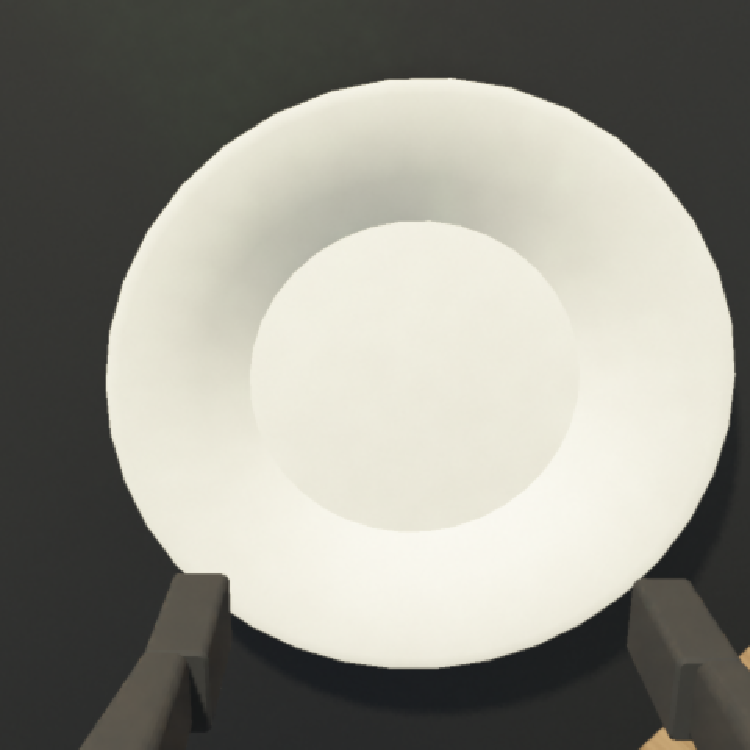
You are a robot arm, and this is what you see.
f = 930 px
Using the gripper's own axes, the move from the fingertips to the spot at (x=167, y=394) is 56mm to the left, 3mm up and 90mm forward.
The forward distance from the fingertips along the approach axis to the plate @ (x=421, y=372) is 100mm.
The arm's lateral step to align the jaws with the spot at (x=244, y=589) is 39mm to the left.
